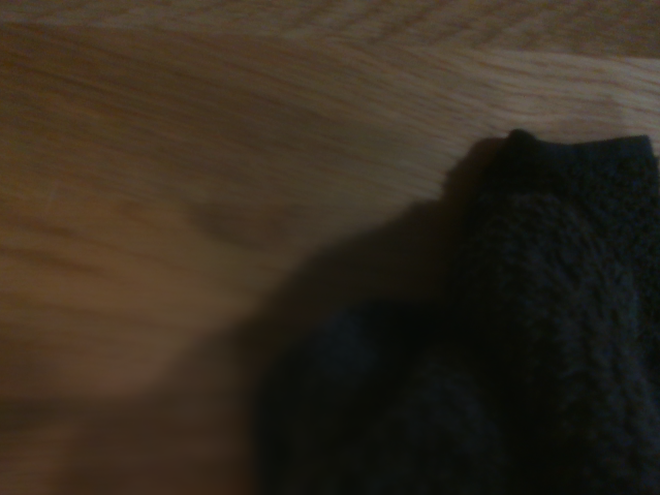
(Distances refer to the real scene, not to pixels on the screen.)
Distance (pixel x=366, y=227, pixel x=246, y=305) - 4.0 cm
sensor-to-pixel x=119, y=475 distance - 15.8 cm
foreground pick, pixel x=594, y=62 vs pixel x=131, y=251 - pixel x=131, y=251
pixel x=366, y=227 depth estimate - 18.0 cm
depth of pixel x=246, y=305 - 17.1 cm
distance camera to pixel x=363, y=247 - 17.8 cm
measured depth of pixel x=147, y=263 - 16.9 cm
